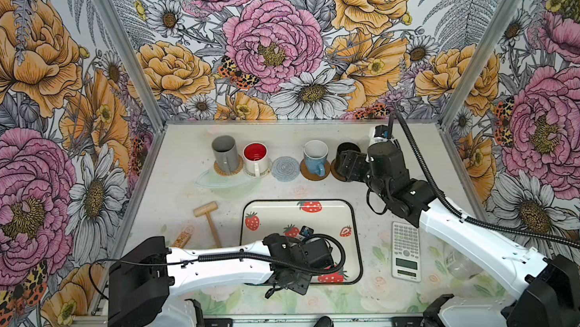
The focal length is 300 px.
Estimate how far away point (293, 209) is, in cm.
98.6
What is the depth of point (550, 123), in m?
0.782
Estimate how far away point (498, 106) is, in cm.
97.9
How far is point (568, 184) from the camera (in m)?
0.732
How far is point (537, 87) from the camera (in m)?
0.825
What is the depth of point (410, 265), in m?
0.859
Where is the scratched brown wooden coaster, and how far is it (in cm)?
(333, 165), 108.9 cm
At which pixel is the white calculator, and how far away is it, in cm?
(406, 259), 86.5 cm
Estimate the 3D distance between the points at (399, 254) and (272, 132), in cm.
65.2
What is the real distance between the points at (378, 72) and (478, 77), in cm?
35.2
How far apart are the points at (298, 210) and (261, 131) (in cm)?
40.0
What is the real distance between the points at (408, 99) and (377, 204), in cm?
47.6
